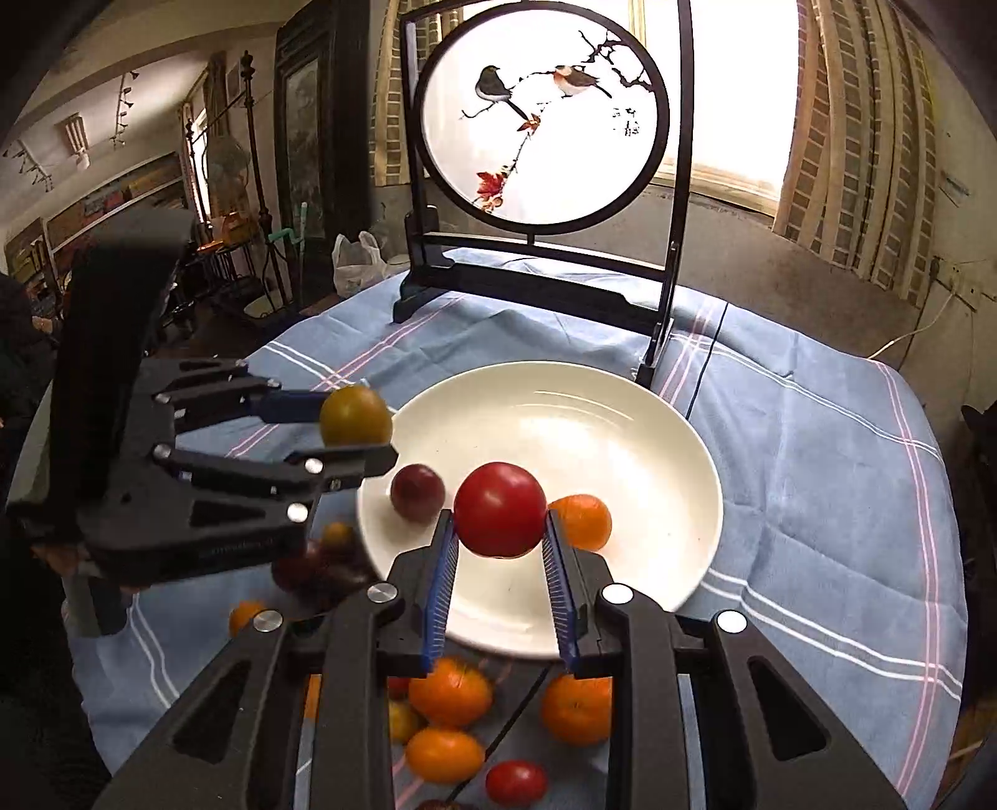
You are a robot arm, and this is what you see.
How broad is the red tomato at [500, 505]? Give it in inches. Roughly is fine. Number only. 1
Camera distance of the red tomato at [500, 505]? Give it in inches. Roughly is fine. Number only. 4
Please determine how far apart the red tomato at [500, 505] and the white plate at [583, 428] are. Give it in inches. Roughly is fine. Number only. 9
